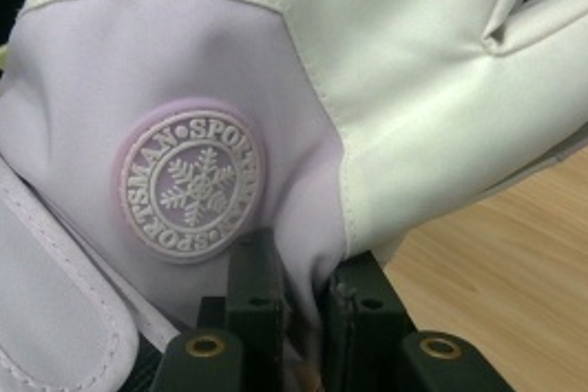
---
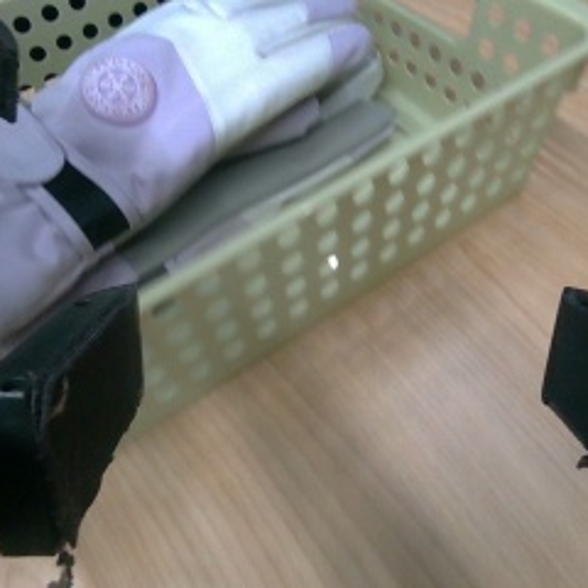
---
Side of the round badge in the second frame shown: left.
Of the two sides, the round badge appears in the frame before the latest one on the left.
